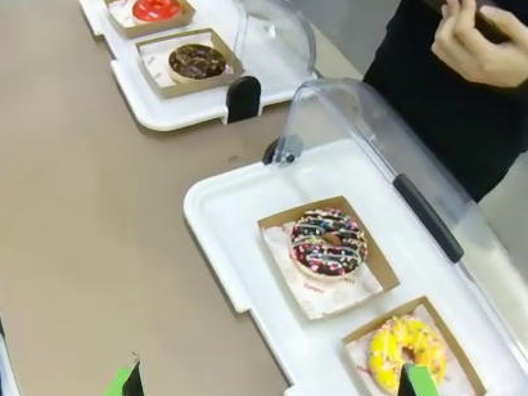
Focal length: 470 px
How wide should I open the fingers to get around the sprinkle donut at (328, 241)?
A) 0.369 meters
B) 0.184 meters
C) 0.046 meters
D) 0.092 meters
D
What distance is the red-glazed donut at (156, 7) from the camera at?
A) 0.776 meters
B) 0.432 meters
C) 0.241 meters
A
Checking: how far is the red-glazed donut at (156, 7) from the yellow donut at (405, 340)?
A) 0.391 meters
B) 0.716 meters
B
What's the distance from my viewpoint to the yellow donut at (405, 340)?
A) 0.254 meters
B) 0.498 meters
B
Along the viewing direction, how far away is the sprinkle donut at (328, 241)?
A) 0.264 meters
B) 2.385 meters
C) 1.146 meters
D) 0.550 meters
D
